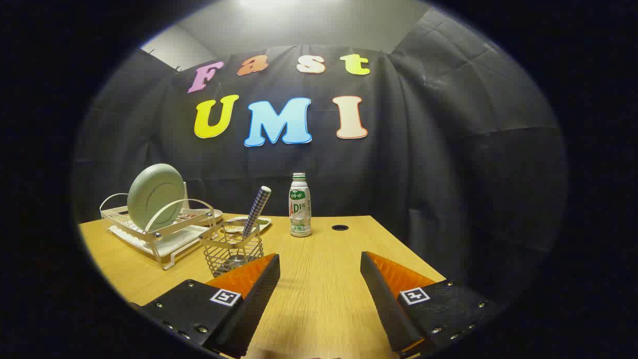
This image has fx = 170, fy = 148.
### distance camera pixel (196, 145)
78.9 centimeters.

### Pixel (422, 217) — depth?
65.4 centimeters.

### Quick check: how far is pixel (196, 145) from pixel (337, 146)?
81.3 centimeters.

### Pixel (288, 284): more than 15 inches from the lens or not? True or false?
False.

